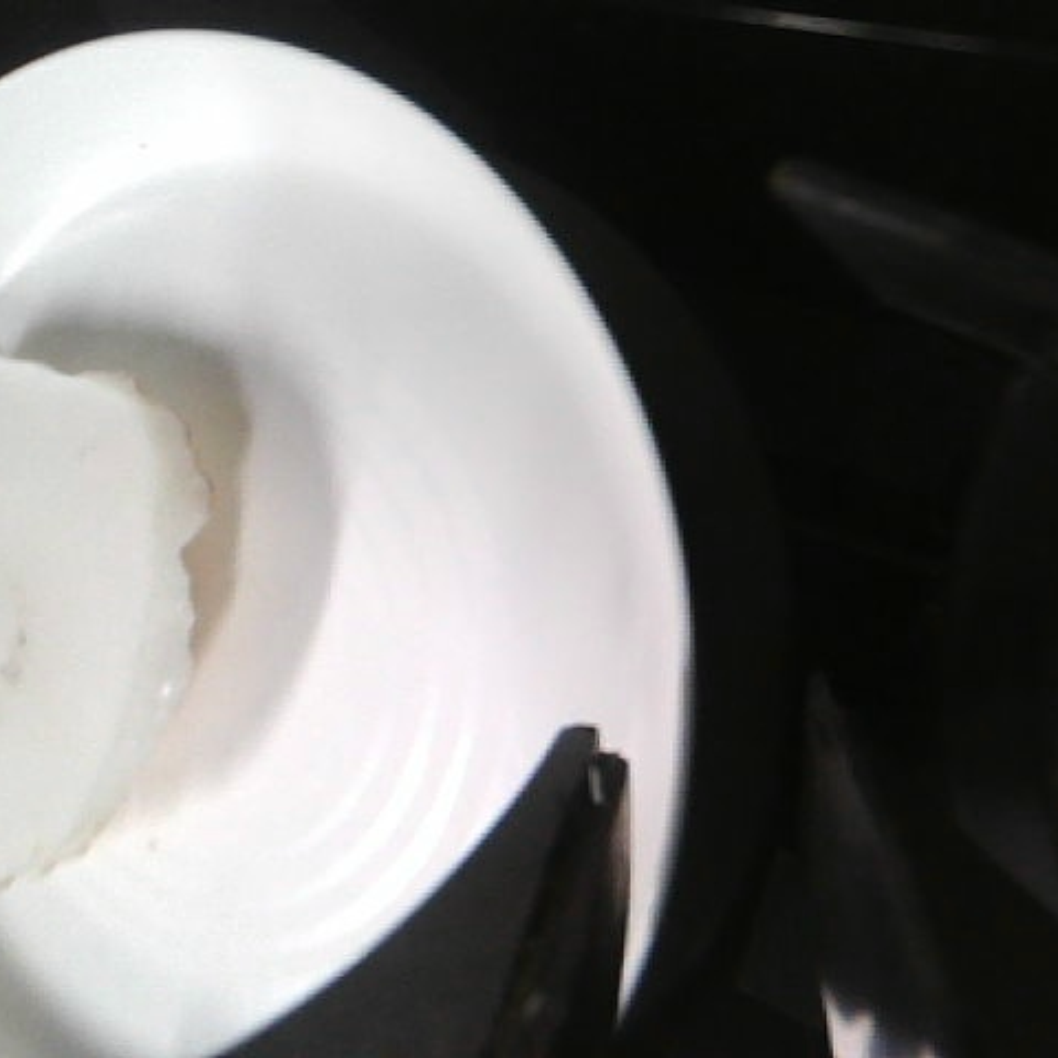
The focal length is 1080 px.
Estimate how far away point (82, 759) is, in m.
0.165
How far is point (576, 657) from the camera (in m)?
0.151
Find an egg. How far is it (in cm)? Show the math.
Position in the image: (95, 483)
Edge pixels: (100, 373), (100, 829)
Apparent size = 829 - 373 = 456 px
Real size ≈ 7.1 cm
Depth = focal length * real size / apparent size = 1080 * 7.1 / 456 = 16.8 cm
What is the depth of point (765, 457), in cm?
15.4
